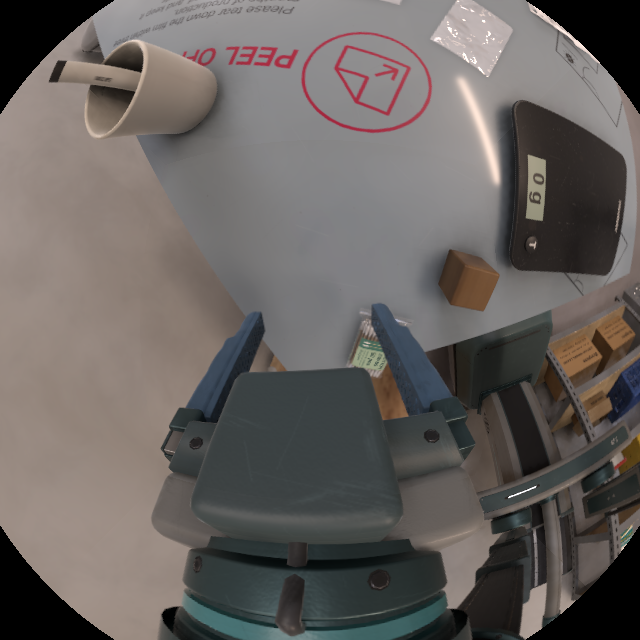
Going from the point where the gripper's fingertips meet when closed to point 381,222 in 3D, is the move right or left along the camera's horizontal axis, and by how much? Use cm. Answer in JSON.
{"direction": "right", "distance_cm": 5.6}

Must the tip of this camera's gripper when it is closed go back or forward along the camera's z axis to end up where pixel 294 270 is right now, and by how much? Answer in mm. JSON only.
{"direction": "forward", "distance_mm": 57}

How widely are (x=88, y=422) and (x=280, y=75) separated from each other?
563 millimetres

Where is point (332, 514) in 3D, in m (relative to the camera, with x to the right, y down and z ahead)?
(0.002, 0.025, 0.022)

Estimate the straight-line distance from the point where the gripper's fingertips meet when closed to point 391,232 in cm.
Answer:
10.3

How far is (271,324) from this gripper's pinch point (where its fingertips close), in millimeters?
118

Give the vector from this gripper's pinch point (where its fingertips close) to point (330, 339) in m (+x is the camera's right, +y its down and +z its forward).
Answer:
(0.015, 0.025, 0.105)

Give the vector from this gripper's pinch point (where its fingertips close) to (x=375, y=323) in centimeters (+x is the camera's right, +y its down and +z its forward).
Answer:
(4.0, 0.4, -1.7)

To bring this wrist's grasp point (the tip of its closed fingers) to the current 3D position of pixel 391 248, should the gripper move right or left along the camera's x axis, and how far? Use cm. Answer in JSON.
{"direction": "right", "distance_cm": 6.8}

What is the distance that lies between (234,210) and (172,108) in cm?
11.7

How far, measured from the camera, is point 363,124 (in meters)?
0.134

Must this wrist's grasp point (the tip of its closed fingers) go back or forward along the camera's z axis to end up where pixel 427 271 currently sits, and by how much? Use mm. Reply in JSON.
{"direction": "forward", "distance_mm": 35}

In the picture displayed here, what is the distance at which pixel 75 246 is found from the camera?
0.263m

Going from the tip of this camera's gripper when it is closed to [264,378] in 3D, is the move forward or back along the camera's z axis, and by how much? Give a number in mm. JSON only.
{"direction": "back", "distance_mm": 120}

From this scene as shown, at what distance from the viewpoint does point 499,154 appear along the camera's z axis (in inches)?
4.71

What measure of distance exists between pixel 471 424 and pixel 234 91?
64.02 inches

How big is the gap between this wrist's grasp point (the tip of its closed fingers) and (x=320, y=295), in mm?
74

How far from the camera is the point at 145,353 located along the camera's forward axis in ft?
1.314

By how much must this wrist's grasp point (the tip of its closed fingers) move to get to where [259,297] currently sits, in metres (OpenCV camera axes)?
(-0.066, -0.024, 0.082)

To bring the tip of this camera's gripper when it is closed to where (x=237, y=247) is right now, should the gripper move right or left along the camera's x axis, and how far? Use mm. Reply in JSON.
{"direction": "left", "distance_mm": 82}
